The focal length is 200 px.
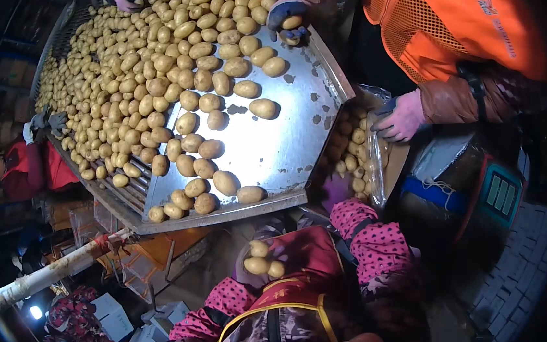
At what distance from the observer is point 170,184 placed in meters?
0.544

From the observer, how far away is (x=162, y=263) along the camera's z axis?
69.6cm

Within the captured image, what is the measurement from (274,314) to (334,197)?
1.385 feet

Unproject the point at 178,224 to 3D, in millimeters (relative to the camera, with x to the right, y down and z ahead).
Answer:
(-265, 153, 505)

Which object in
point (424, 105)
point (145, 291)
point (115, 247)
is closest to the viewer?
point (424, 105)

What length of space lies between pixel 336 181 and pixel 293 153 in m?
0.201

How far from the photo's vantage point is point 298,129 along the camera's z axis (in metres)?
0.495

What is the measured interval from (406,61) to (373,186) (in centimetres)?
37.5

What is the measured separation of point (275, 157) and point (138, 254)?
0.970 metres

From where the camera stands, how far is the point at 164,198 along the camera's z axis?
0.551 meters

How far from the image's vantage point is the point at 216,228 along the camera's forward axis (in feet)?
4.312

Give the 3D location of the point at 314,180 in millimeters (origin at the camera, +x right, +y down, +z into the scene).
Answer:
(136, 33, 655)

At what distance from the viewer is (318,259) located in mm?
601

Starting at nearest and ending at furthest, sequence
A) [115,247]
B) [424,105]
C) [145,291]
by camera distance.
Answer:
[424,105] → [115,247] → [145,291]

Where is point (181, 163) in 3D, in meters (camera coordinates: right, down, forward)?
(-0.242, -0.020, 0.488)

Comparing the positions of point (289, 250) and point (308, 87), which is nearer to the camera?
point (308, 87)

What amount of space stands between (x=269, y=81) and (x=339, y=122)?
302mm

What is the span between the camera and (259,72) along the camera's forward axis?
48.6 cm

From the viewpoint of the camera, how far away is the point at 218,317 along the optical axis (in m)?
0.360

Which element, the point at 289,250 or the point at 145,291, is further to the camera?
the point at 145,291

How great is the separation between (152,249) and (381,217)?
45.84 inches

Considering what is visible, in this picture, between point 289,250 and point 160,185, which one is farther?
point 289,250

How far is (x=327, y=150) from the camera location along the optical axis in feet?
2.131
